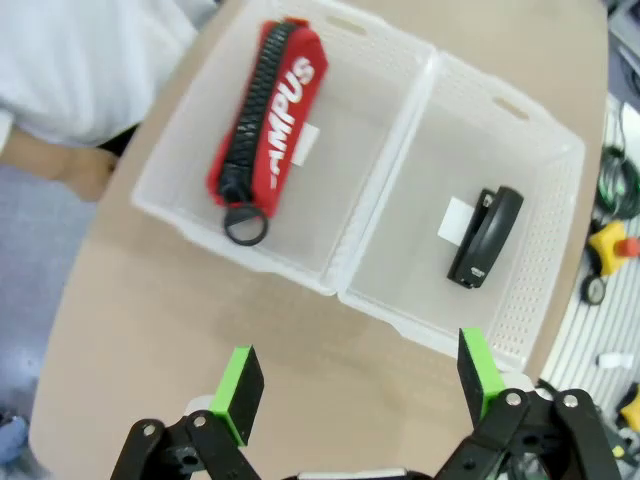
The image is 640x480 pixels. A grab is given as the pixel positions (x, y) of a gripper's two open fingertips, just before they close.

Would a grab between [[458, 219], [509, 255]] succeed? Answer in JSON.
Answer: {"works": true}

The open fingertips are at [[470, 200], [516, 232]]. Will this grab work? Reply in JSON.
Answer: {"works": true}

